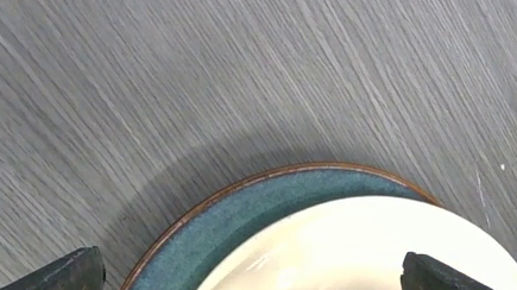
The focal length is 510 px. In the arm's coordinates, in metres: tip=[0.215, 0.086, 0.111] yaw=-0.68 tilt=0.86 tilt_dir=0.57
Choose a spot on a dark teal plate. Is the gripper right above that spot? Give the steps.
Dark teal plate: pixel (290, 189)
Going straight down, the gripper lands at: (192, 229)
Gap right in the image ≈ 0.045 m
Gap up in the image ≈ 0.016 m
Image right, in the arm's axes = (cos(yaw), sin(yaw)) = (cos(-0.68), sin(-0.68)) = (0.778, -0.629)
Image up, in the arm's axes = (-sin(yaw), cos(yaw)) = (0.629, 0.778)
Move = gap right · image right + gap up · image up = 0.045 · (0.778, -0.629) + 0.016 · (0.629, 0.778) = (0.045, -0.016) m
Target = tip + move = (0.215, 0.086) + (0.045, -0.016) = (0.260, 0.070) m
Length of the move = √(0.045² + (-0.016)²) = 0.048 m
Lined up (within 0.02 m)? 0.048 ≥ 0.02, so no
